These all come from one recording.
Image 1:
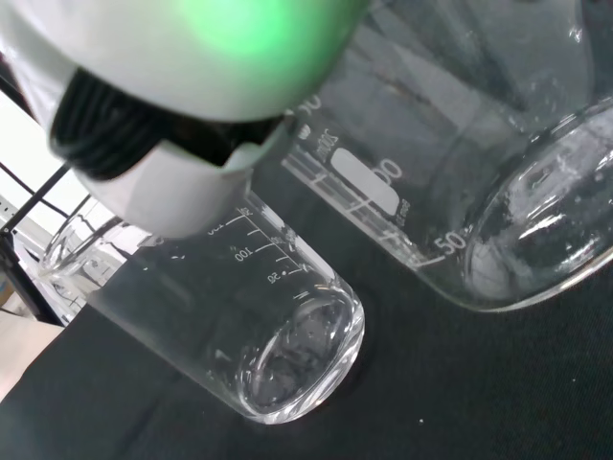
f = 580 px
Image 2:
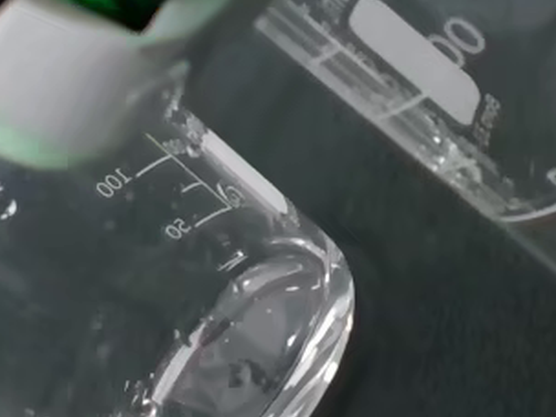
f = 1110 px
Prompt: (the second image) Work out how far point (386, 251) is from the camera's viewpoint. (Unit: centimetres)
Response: 21.3

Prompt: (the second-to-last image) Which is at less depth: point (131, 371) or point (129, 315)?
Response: point (129, 315)

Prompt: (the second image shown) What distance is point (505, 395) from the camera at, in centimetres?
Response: 16.3

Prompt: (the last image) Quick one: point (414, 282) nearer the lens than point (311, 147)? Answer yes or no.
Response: Yes

